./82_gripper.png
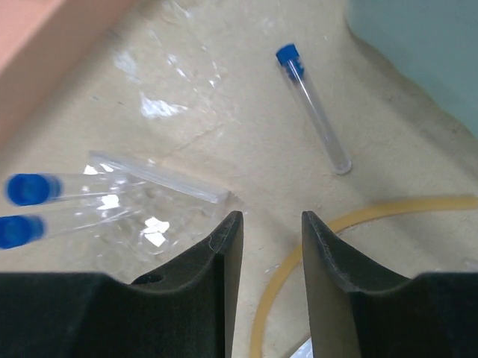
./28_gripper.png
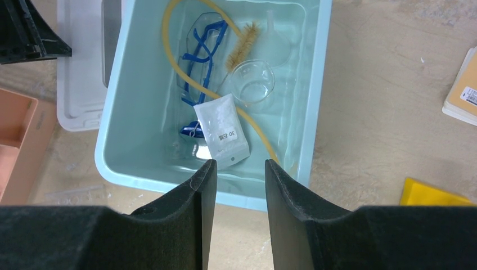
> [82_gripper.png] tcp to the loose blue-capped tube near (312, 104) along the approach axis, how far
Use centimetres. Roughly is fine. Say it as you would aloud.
nine centimetres
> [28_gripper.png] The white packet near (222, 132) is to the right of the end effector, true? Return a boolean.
false
